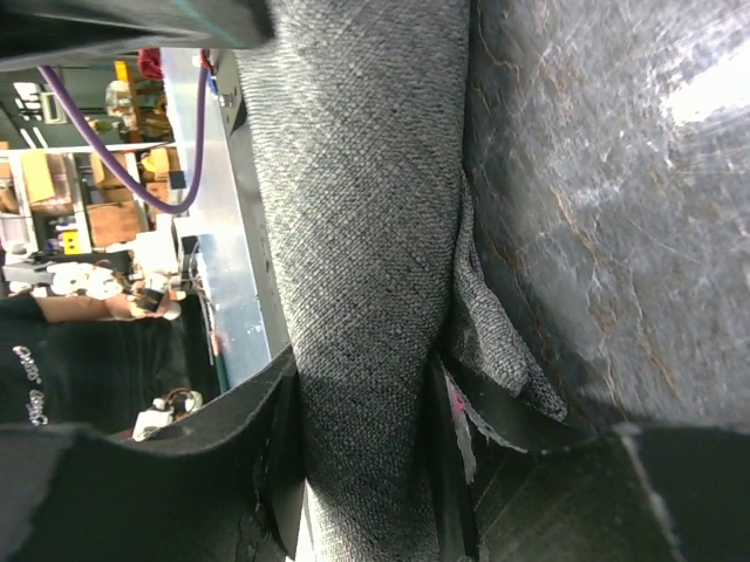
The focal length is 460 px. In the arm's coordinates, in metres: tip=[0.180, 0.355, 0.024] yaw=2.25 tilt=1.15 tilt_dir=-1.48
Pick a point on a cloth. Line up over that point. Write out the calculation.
Cloth: pixel (355, 90)
Where the gripper would land: (413, 334)
Gap right in the image ≈ 0.026 m, after correcting for the viewing angle (in raw pixels, the point is left of the landing spot)
Gap up in the image ≈ 0.075 m
Image right, in the arm's axes = (cos(yaw), sin(yaw)) = (cos(2.25), sin(2.25)) = (-0.628, 0.778)
Image up, in the arm's axes = (-sin(yaw), cos(yaw)) = (-0.778, -0.628)
Move = gap right · image right + gap up · image up = 0.026 · (-0.628, 0.778) + 0.075 · (-0.778, -0.628) = (-0.075, -0.027) m
Target = tip + move = (0.180, 0.355) + (-0.075, -0.027) = (0.105, 0.328) m
Distance to move = √((-0.075)² + (-0.027)²) = 0.080 m
Already lined up (within 0.02 m)? 0.080 ≥ 0.02, so no
